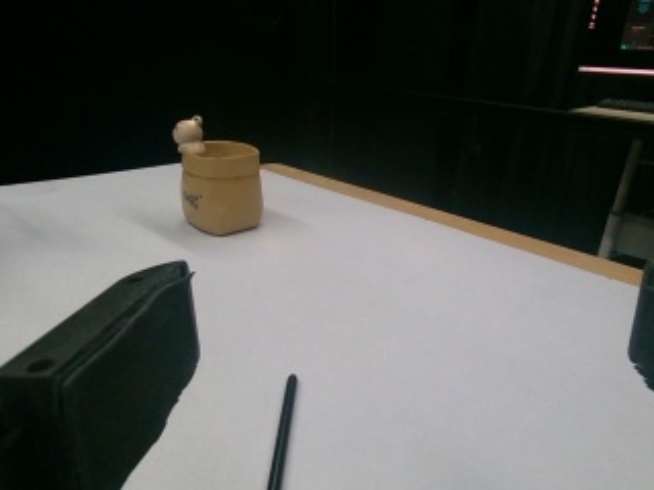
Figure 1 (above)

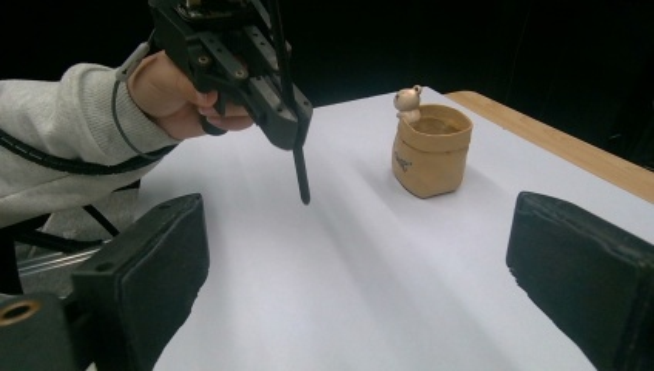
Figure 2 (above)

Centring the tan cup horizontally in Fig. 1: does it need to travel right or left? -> right
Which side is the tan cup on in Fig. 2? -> right
